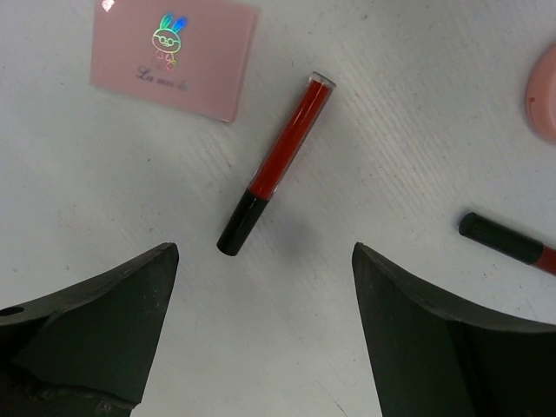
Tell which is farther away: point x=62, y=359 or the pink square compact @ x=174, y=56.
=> The pink square compact @ x=174, y=56 is farther.
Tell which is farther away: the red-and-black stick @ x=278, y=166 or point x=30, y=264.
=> Point x=30, y=264 is farther.
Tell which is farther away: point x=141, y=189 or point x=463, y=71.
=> Point x=141, y=189 is farther.
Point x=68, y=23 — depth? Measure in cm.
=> 16.7 centimetres or so.
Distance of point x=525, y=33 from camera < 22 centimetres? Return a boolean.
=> True
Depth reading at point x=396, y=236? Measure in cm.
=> It's 18.7 centimetres away.
